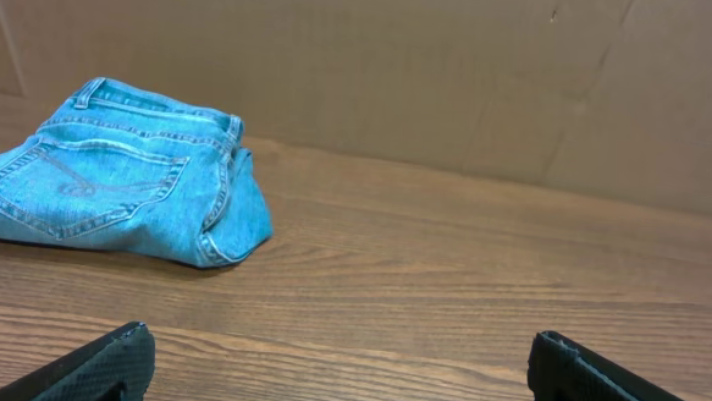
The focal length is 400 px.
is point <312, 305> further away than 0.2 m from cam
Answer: yes
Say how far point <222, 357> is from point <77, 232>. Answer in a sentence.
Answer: Measured point to point, point <222, 357> and point <77, 232> are 0.151 m apart.
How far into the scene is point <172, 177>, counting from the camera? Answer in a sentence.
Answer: Point <172, 177> lies at roughly 0.375 m from the camera.
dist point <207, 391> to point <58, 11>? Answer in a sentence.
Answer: The Euclidean distance from point <207, 391> to point <58, 11> measures 0.540 m.
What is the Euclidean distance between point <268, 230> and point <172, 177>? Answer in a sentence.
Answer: The actual distance between point <268, 230> and point <172, 177> is close to 0.104 m.
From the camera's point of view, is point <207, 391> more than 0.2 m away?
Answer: yes
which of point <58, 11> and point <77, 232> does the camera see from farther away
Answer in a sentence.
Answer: Of the pair point <58, 11> and point <77, 232>, the one farther out is point <58, 11>.
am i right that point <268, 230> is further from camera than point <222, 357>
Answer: yes
